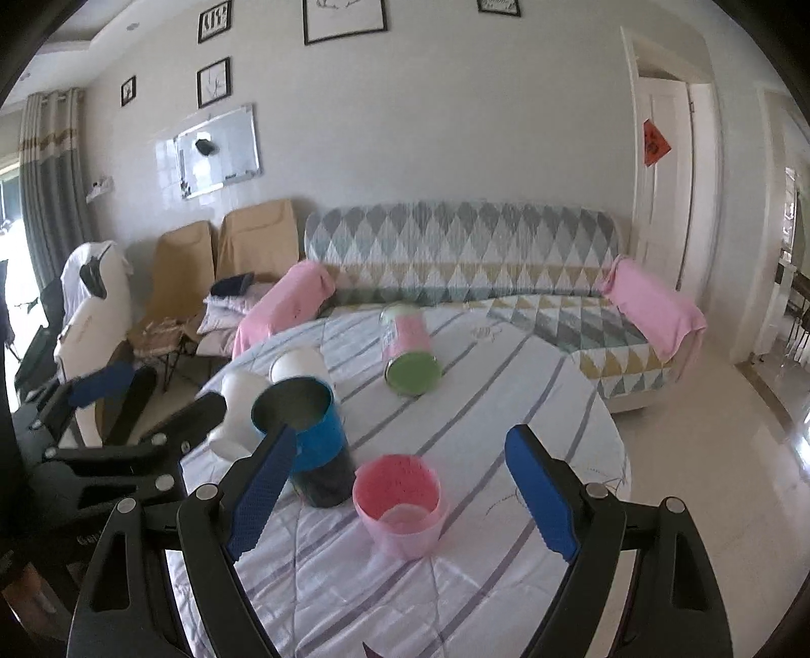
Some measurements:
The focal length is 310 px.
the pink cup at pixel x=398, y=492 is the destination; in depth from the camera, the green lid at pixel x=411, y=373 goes closer
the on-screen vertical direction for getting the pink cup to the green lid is up
